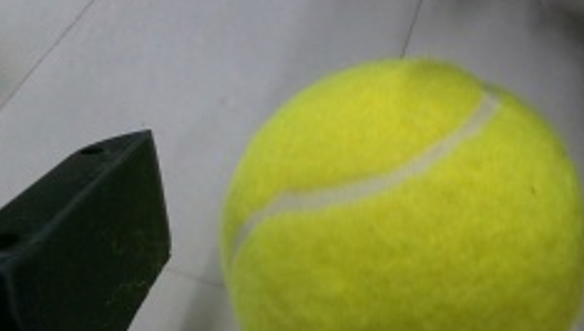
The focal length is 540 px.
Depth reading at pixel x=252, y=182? 9 centimeters
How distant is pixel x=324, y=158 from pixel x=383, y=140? 1 centimeter
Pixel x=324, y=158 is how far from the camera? 8 centimeters
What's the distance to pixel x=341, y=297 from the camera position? 7 centimeters
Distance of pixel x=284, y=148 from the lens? 8 centimeters
